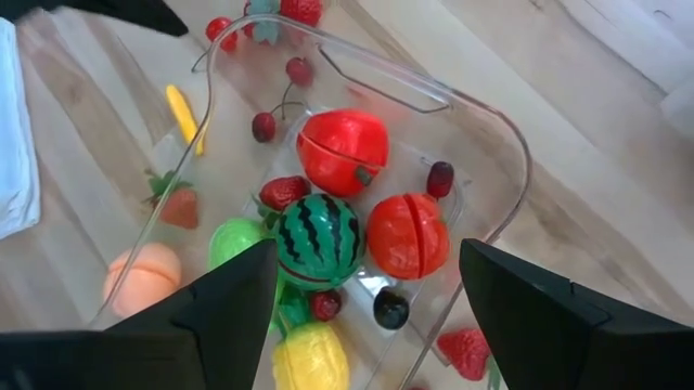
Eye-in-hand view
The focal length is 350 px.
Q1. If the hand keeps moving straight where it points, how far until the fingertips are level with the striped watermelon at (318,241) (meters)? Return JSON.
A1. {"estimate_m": 0.089}

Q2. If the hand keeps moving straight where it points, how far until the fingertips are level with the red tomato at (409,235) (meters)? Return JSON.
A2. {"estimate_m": 0.087}

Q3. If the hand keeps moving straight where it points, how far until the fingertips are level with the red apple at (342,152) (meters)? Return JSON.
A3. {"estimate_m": 0.117}

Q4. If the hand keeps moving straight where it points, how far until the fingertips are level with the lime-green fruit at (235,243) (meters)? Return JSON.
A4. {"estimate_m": 0.110}

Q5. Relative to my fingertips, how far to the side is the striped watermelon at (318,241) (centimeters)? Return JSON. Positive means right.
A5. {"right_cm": -2.7}

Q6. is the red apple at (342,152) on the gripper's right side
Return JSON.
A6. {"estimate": false}

